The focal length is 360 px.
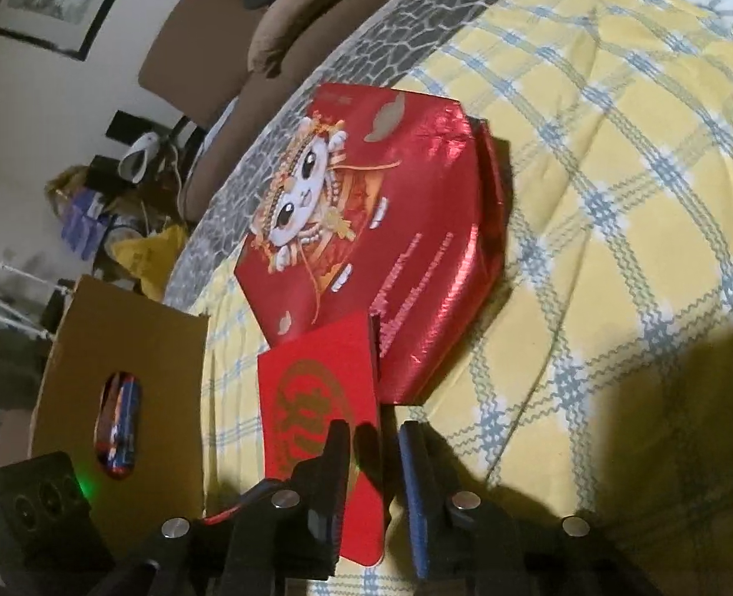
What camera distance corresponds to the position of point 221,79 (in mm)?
1211

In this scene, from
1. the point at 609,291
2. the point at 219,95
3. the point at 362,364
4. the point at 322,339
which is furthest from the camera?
the point at 219,95

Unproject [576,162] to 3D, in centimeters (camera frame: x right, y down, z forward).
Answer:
(7.3, -5.0, 10.6)

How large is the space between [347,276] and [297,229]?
61mm

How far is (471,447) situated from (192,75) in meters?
1.67

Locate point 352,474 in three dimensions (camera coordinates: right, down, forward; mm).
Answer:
(-5, 64, 121)

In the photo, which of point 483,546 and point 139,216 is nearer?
point 483,546

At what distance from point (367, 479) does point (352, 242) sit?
97mm

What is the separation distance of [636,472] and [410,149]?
13.4 centimetres

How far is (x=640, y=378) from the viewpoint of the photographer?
0.07m

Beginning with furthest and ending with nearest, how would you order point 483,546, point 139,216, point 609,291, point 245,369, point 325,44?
1. point 139,216
2. point 325,44
3. point 245,369
4. point 609,291
5. point 483,546

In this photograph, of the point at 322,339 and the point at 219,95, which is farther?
the point at 219,95

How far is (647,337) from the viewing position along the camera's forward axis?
73mm

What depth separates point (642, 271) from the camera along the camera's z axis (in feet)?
0.26

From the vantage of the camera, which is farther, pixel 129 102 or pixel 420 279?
pixel 129 102

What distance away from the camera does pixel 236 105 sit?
3.152 ft

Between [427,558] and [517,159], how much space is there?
0.446ft

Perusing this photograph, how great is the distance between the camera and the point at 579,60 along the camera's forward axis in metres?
0.11

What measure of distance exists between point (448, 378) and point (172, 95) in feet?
5.73

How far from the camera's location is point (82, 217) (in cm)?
139.9

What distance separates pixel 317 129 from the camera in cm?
19.9

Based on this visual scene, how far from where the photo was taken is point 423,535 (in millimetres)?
65

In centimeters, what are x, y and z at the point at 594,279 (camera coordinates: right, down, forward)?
(6.6, -0.7, 9.0)
